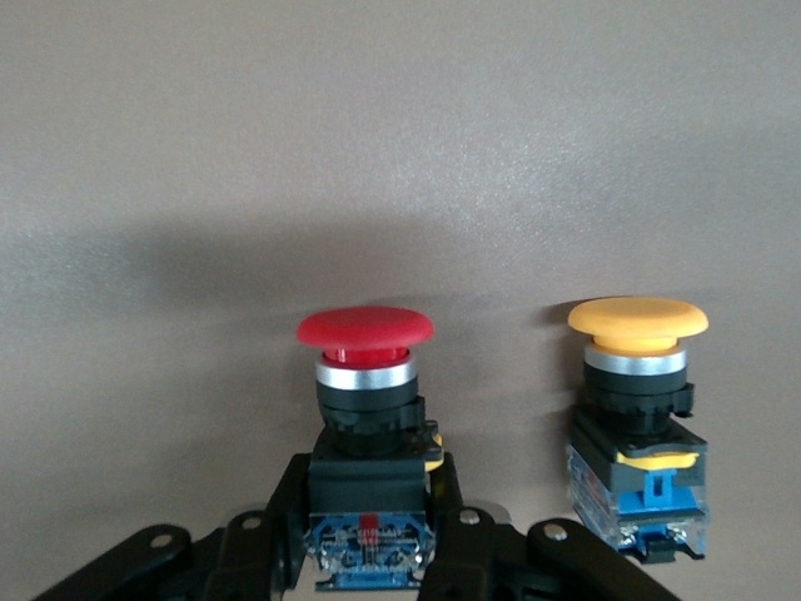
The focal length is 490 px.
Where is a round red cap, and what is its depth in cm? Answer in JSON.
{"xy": [357, 337], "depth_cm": 12.8}
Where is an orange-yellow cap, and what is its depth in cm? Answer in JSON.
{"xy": [635, 326], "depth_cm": 14.1}
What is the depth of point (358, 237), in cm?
15.9
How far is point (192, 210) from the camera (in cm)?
15.6
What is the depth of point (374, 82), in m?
0.152
